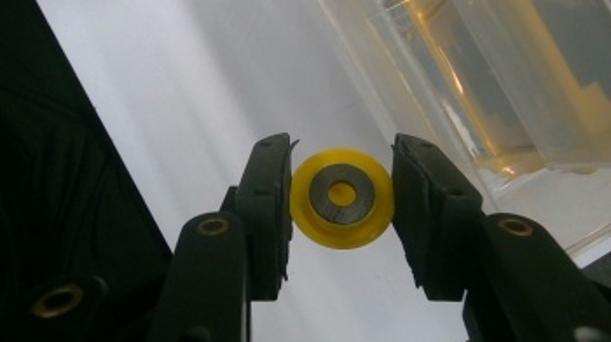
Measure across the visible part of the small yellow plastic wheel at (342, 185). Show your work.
Physical size ≈ 2.3 cm
Edge pixels: (342, 149), (342, 248)
Apparent size = 248 - 149 = 99 px
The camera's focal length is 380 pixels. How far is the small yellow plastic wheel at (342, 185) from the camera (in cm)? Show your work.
Depth = focal length * physical size / apparent size = 380 * 2.3 / 99 = 8.8 cm
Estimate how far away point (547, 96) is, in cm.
17.5
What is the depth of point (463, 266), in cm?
7.6
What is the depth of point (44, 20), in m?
0.434
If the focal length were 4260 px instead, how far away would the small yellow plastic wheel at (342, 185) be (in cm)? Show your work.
Depth = focal length * physical size / apparent size = 4260 * 2.3 / 99 = 99.0 cm
